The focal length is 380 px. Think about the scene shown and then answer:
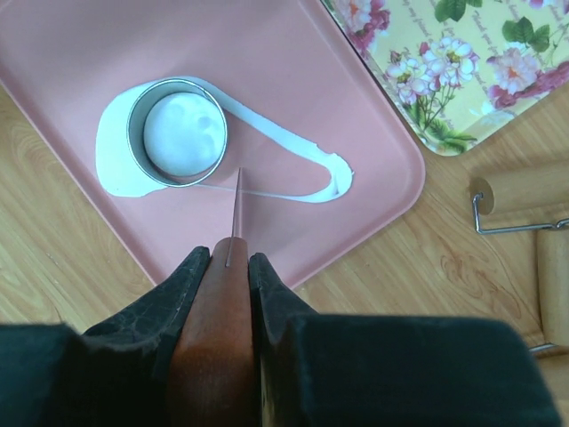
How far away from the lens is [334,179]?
0.977 feet

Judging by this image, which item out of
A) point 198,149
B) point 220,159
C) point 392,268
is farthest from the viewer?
point 392,268

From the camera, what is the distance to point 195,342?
0.082 meters

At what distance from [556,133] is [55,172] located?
1.268 feet

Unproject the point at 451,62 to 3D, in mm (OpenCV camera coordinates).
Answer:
(122, -111, 293)

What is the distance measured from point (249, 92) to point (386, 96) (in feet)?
0.339

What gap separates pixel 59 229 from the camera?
0.939 ft

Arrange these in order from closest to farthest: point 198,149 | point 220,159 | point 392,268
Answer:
point 220,159
point 198,149
point 392,268

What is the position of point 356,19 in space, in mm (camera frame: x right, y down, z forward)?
(52, -142, 283)

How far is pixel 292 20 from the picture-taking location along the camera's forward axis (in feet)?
0.917

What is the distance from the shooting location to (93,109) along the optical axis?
10.83 inches

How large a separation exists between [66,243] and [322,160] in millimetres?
213

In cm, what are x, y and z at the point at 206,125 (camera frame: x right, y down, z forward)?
(-5.8, -6.5, 28.0)

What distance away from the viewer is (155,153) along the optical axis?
0.280m

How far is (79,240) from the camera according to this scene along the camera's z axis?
0.289m

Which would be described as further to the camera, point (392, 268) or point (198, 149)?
point (392, 268)

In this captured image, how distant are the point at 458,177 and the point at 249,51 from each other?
7.33 inches

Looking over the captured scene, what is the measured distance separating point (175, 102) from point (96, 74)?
6.5 cm

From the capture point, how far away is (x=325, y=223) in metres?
0.302

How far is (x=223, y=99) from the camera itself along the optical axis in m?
0.281

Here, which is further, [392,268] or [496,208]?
[392,268]

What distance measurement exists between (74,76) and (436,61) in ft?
0.889
